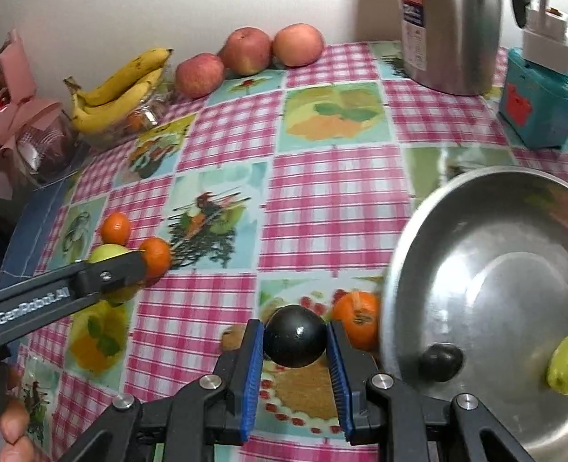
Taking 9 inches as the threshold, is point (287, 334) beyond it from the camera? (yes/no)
no
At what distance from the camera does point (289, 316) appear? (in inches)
Somewhere near 4.7 inches.
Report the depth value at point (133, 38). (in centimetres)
That's 37.5 centimetres.
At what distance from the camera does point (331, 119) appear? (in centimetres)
Looks like 28.8 centimetres.
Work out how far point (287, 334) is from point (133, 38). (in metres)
Just about 0.546 metres.
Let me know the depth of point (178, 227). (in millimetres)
It's about 278 millimetres away.
